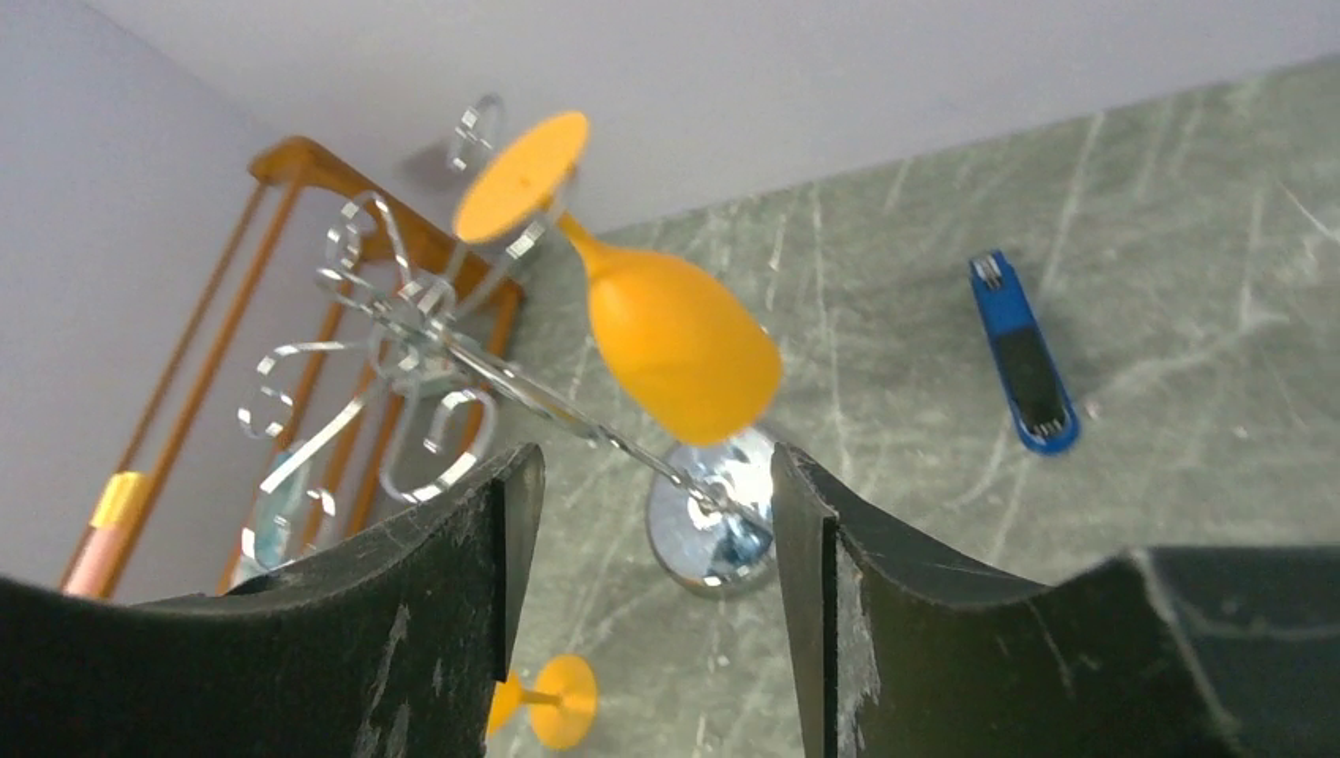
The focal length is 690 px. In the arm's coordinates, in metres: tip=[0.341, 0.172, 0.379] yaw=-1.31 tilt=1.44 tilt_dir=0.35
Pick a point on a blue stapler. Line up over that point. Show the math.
Blue stapler: pixel (1031, 379)
Where the gripper would land: (999, 671)
Error right in the picture: about 0.065 m
Error up in the picture: about 0.154 m
Picture right, in the arm's axes = (cos(yaw), sin(yaw)) = (cos(-1.31), sin(-1.31)) = (0.258, -0.966)
Picture up, in the arm's axes = (-sin(yaw), cos(yaw)) = (0.966, 0.258)
Move = error right * picture right + error up * picture up = 0.065 * (0.258, -0.966) + 0.154 * (0.966, 0.258) = (0.166, -0.023) m
Goal = tip + move = (0.341, 0.172) + (0.166, -0.023) = (0.507, 0.149) m
Length of the move = sqrt(0.166^2 + (-0.023)^2) = 0.168 m
Already lined up (within 0.02 m)? 0.168 >= 0.02, so no
